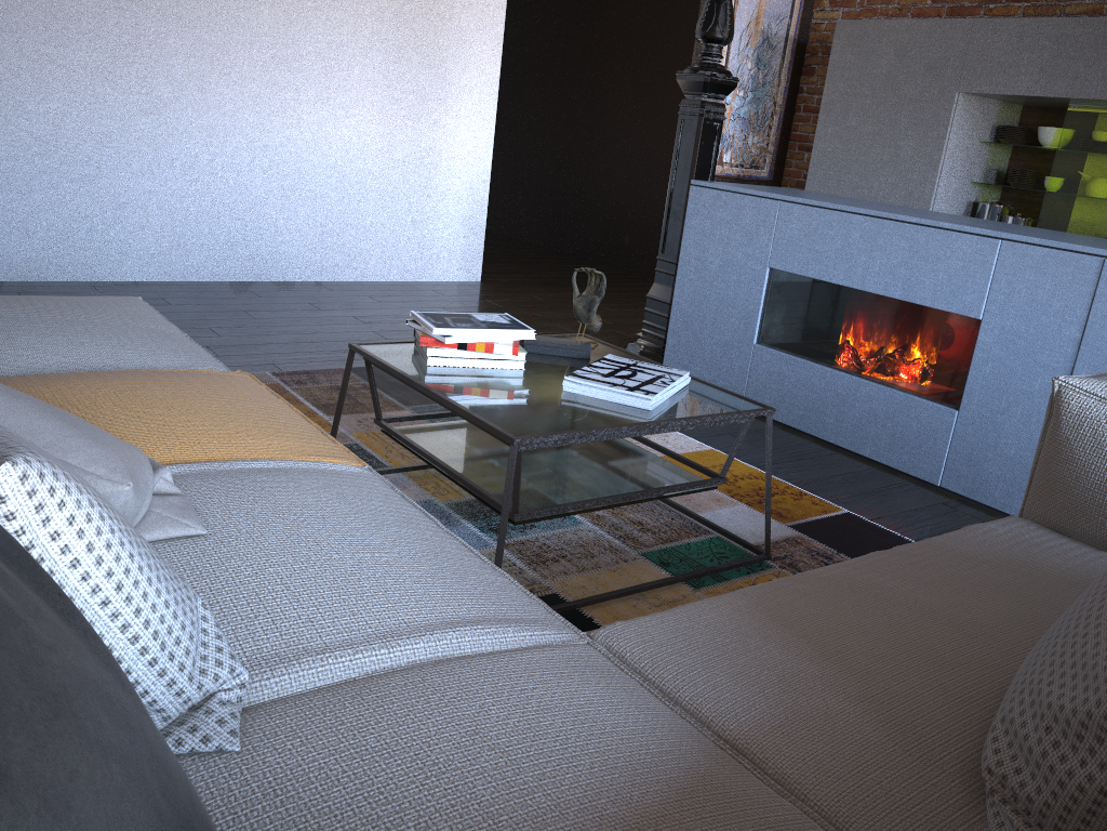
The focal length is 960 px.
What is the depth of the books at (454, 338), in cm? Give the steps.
Edge pixels: (409, 325), (535, 335)
True size ≈ 31.8 cm
Apparent size = sqrt((535 - 409)^2 + (335 - 325)^2) = 126 px
Depth = focal length * true size / apparent size = 960 * 31.8 / 126 = 242.3 cm
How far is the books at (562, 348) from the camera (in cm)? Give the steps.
Edge pixels: (525, 341), (592, 348)
True size ≈ 18.4 cm
Apparent size = sqrt((592 - 525)^2 + (348 - 341)^2) = 67 px
Depth = focal length * true size / apparent size = 960 * 18.4 / 67 = 263.6 cm
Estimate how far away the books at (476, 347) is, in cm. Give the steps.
Edge pixels: (415, 341), (525, 355)
True size ≈ 28.1 cm
Apparent size = sqrt((525 - 415)^2 + (355 - 341)^2) = 111 px
Depth = focal length * true size / apparent size = 960 * 28.1 / 111 = 243.0 cm
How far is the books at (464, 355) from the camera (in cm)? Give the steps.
Edge pixels: (420, 354), (525, 360)
True size ≈ 26.6 cm
Apparent size = sqrt((525 - 420)^2 + (360 - 354)^2) = 105 px
Depth = focal length * true size / apparent size = 960 * 26.6 / 105 = 243.2 cm
